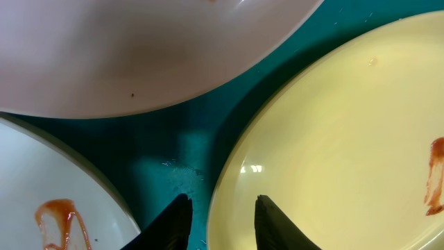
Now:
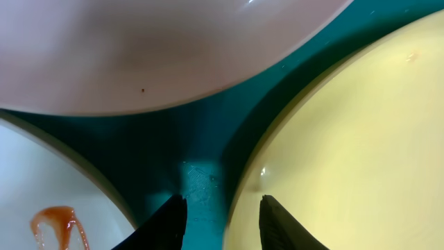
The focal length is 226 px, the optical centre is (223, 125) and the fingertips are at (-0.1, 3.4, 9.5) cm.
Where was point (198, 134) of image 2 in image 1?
[184, 132]
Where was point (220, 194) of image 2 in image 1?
[206, 186]
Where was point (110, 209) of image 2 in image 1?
[107, 202]
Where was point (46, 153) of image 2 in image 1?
[46, 150]
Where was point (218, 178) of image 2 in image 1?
[203, 171]
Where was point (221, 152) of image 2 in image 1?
[206, 148]
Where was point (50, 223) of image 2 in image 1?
[53, 214]
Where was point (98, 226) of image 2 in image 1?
[96, 216]
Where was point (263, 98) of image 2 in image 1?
[241, 100]
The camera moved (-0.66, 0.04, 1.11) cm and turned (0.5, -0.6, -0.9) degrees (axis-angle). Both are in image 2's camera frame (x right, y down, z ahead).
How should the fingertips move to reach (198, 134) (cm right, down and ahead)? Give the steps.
Same point in image 1: (184, 132)
Lens distortion: small
Corrected for the turn = (184, 132) rotated by (-0.5, 0.6, 0.9) degrees = (186, 133)
Parallax in x = 186 - 198 = -12 px
Pixels from centre = 186 - 223 = -37 px
Depth = (focal length * move right - pixels from centre * move ahead) / parallax = (226 * (-0.66) - (-37) * 1.11) / (-12) = (-149.16 - (-41.07)) / (-12) = -108.09 / (-12) = 9.0 cm
Right of the camera = (x - centre x) * depth / focal length = (198 - 223) * 9.0 / 226 = -1.0 cm
Down from the camera = (y - centre y) * depth / focal length = (134 - 125) * 9.0 / 226 = 0.4 cm
From the fingertips = (right, down, depth) - fingertips = (-1.0, 0.4, 9.0) - (-0.1, 3.4, 9.5) = (-0.9, -3.0, -0.5) cm
If I closed now, would that point be between the fingertips? no
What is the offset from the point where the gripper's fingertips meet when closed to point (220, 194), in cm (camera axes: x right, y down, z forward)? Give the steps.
Same point in image 1: (206, 186)
Lens distortion: small
Corrected for the turn = (206, 186) rotated by (-0.5, 0.6, 0.9) degrees = (207, 188)
Parallax in x = 207 - 220 = -13 px
Pixels from centre = 207 - 223 = -16 px
Depth = (focal length * move right - pixels from centre * move ahead) / parallax = (226 * (-0.66) - (-16) * 1.11) / (-13) = (-149.16 - (-17.76)) / (-13) = -131.4 / (-13) = 10.1 cm
Right of the camera = (x - centre x) * depth / focal length = (220 - 223) * 10.1 / 226 = -0.1 cm
Down from the camera = (y - centre y) * depth / focal length = (194 - 125) * 10.1 / 226 = 3.1 cm
From the fingertips = (right, down, depth) - fingertips = (-0.1, 3.1, 10.1) - (-0.1, 3.4, 9.5) = (0.0, -0.3, 0.6) cm
If I closed now, would that point be between the fingertips? maybe
